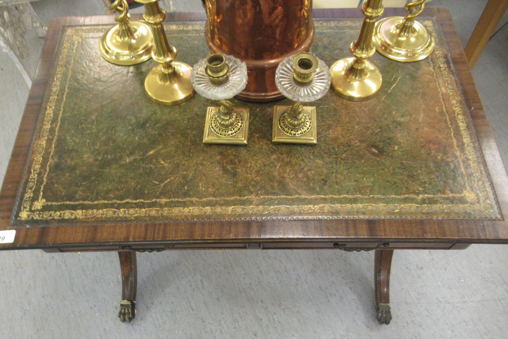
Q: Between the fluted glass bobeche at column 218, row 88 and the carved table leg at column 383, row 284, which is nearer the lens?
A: The fluted glass bobeche
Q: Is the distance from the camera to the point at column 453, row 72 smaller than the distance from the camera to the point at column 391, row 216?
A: No
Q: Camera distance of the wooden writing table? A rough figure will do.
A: Approx. 73 cm
